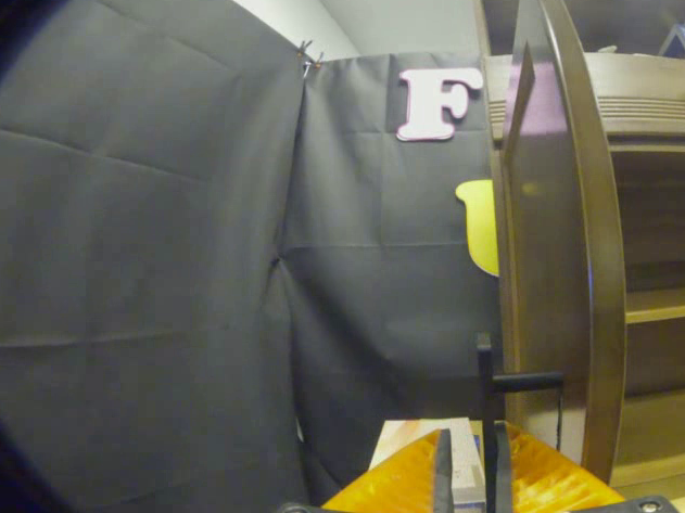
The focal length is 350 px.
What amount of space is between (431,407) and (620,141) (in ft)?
3.25

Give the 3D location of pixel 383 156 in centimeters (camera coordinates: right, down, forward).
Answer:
(12.3, -37.8, 112.0)

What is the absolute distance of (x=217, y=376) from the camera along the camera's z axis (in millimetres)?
774

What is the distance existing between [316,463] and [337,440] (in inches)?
4.99

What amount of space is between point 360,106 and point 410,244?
619mm

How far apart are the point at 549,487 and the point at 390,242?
3.296ft

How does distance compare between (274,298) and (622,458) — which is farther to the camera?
(274,298)

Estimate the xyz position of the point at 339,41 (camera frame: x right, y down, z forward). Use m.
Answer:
(-0.186, -1.759, 2.130)

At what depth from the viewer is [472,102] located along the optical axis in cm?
106.7

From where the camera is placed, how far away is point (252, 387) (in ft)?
2.77

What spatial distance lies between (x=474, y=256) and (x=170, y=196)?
34.33 inches

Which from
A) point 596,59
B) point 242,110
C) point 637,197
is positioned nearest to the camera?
point 596,59

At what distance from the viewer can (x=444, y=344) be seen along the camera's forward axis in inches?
38.73

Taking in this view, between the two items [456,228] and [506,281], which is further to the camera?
[456,228]

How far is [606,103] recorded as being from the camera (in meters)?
0.31

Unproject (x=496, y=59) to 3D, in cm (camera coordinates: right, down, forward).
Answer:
(19.3, -33.1, 39.2)

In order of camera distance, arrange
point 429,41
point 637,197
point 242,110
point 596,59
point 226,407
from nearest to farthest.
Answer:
point 596,59, point 637,197, point 226,407, point 242,110, point 429,41

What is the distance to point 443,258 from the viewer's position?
1019mm

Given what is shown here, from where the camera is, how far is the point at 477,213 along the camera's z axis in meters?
1.00

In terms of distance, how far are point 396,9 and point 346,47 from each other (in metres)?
0.50

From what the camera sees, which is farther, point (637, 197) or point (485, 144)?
point (485, 144)

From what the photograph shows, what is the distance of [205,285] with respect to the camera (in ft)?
2.67

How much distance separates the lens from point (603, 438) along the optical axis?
0.08 m
